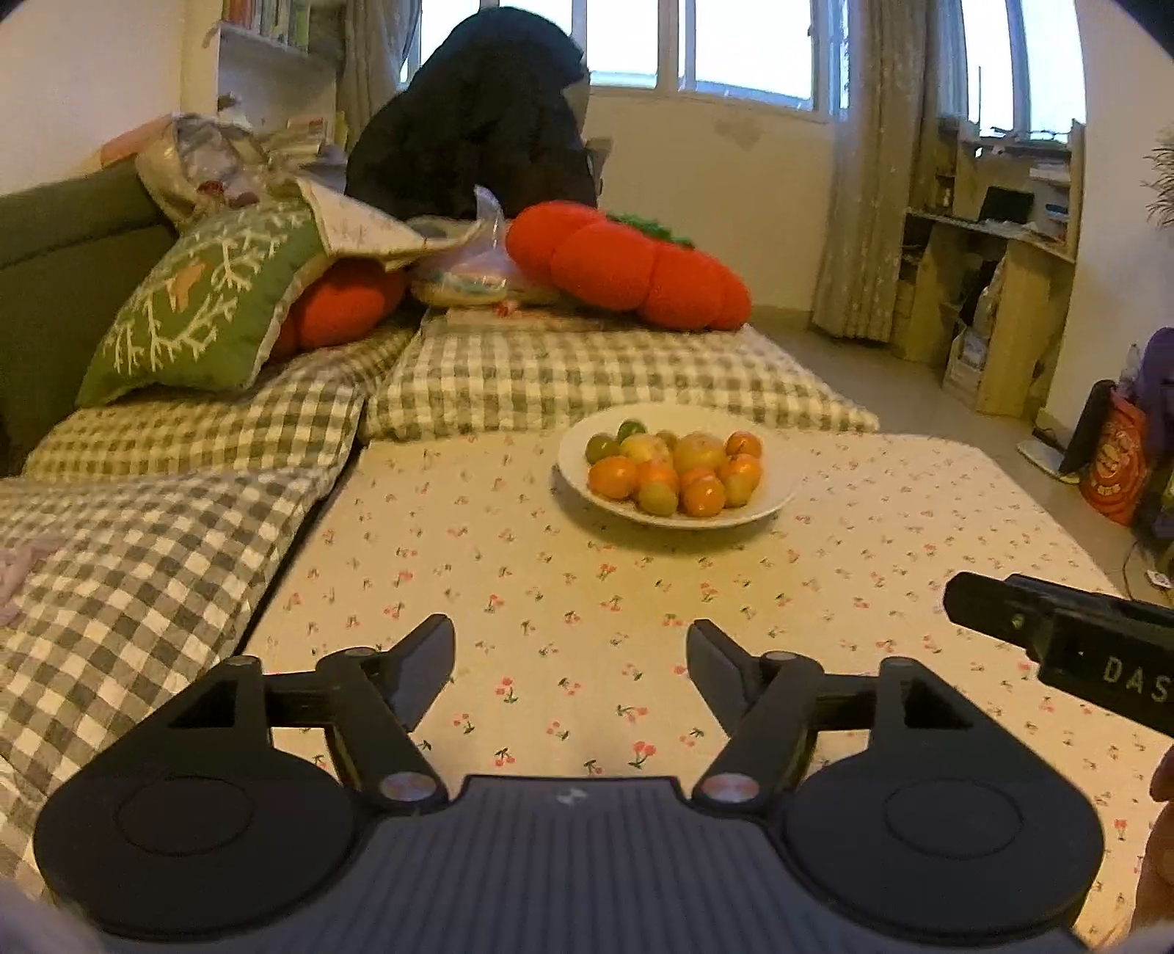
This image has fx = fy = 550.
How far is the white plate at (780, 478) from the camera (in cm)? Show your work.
True size ≈ 20.8 cm
Opposite edges: (558, 454), (802, 478)
Apparent size = √((802 − 558)² + (478 − 454)²) = 245 px
Distance = focal length × true size ÷ apparent size = 550 × 20.8 ÷ 245 = 46.7 cm
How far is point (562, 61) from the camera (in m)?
1.147
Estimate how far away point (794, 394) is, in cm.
60.0
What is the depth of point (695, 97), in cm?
188.5
